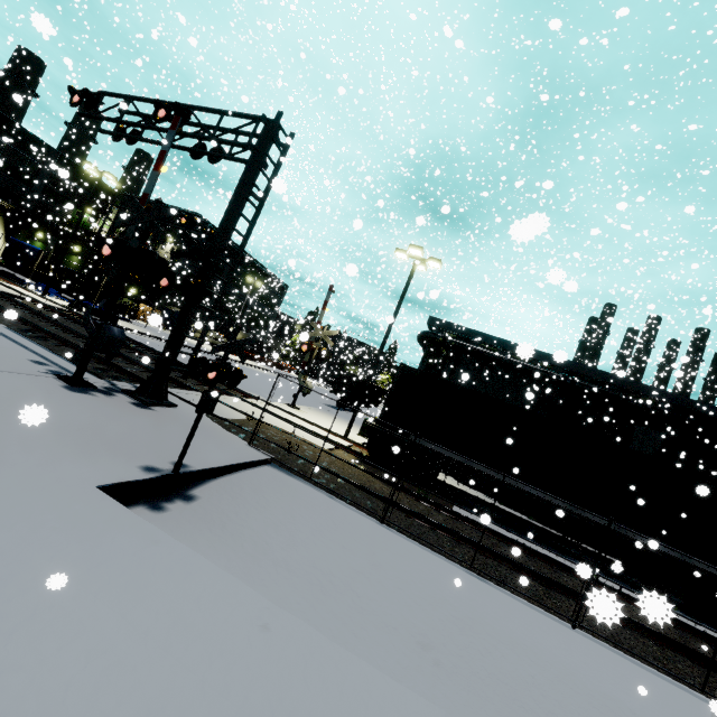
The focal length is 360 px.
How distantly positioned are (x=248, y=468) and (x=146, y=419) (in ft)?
8.71

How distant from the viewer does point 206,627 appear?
3342mm

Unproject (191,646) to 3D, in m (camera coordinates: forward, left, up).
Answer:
(3.08, 1.44, -2.48)

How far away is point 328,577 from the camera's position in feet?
18.5

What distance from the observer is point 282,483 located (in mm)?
8438

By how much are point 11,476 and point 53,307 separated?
21.4 m

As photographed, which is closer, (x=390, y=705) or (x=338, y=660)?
(x=390, y=705)

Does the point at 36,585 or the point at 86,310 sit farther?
the point at 86,310

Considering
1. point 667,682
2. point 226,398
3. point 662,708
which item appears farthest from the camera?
point 226,398

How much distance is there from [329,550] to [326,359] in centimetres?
1448

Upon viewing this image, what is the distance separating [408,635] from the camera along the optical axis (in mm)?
5055

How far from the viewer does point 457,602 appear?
6.15 metres

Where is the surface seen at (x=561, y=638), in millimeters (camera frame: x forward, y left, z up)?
(6391, -3625, -4983)

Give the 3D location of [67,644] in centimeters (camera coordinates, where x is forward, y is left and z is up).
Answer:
(270, 219, -216)

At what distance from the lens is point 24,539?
11.5ft

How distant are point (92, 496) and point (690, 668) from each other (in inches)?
434

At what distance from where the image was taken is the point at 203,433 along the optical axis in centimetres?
919

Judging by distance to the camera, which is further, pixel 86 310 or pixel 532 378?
pixel 532 378

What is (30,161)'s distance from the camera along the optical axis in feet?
136

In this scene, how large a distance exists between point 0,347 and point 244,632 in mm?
11816

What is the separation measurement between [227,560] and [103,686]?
108 inches

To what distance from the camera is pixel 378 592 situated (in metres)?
5.69

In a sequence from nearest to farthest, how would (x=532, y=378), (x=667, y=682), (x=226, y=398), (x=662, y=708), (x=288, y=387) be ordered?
(x=662, y=708) → (x=667, y=682) → (x=226, y=398) → (x=532, y=378) → (x=288, y=387)
